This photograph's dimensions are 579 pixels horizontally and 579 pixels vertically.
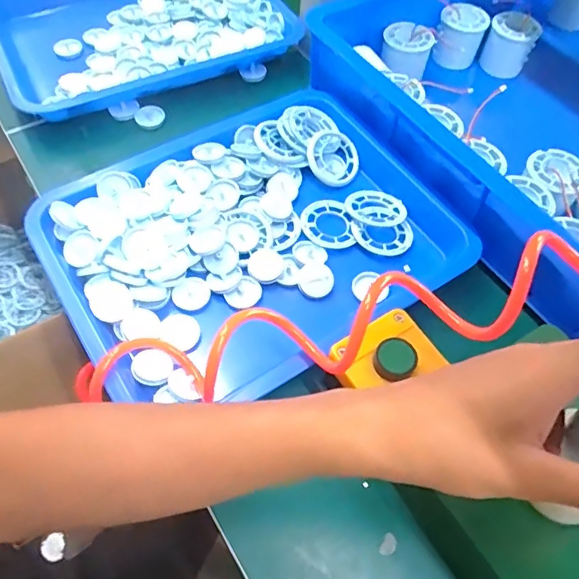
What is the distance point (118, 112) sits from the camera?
566 millimetres

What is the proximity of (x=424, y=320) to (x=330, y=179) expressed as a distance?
0.183 meters

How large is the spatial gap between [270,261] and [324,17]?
0.272 metres

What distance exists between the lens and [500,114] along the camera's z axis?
2.197 ft

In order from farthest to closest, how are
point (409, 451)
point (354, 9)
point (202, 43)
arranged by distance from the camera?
point (202, 43) → point (354, 9) → point (409, 451)

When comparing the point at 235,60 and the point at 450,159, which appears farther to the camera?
the point at 235,60

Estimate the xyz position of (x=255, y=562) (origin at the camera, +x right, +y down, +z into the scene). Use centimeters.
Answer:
(-2.3, 18.1, 34.6)

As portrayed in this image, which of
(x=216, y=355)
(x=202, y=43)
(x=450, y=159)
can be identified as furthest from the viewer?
(x=202, y=43)

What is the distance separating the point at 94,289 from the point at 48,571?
25.7cm

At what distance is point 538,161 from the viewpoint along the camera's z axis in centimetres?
48.0

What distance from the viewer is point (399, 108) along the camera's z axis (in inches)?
19.57

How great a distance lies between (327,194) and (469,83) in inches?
11.43

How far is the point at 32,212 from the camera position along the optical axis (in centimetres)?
45.0

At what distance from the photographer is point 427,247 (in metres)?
0.479

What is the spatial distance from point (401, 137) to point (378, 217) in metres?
0.082

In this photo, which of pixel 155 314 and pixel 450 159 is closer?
pixel 155 314

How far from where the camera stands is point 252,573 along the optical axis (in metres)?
0.341

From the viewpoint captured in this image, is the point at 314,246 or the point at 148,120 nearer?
the point at 314,246

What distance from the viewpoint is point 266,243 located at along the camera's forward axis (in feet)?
1.538

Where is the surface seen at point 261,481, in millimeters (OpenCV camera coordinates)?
(-15, 103, 280)

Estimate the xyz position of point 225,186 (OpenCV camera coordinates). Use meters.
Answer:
(-0.059, -0.095, 0.480)

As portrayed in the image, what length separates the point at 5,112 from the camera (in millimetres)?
698

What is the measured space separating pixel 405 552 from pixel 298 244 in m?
0.260
